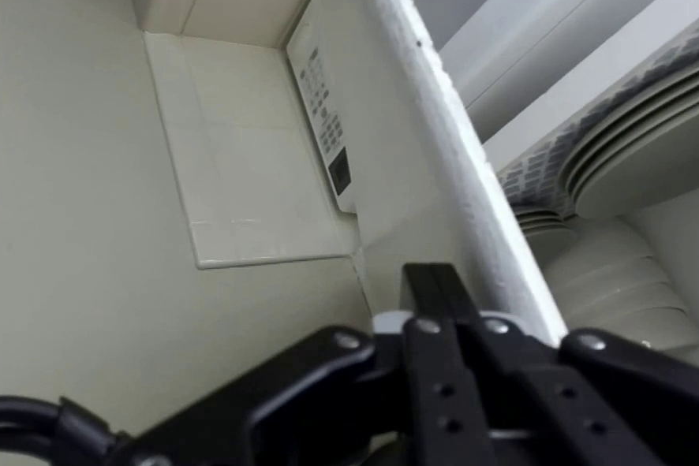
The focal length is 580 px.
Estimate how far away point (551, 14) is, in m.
0.515
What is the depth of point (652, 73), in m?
0.489
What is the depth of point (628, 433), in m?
0.087
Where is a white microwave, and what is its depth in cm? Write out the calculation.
Location: (321, 107)
Endpoints: (301, 18), (337, 206)
Size in pixels = sqrt((337 - 301)^2 + (206 - 18)^2) = 191 px
Actual size: about 28.2 cm
Depth = focal length * actual size / size in pixels = 580 * 28.2 / 191 = 85.6 cm
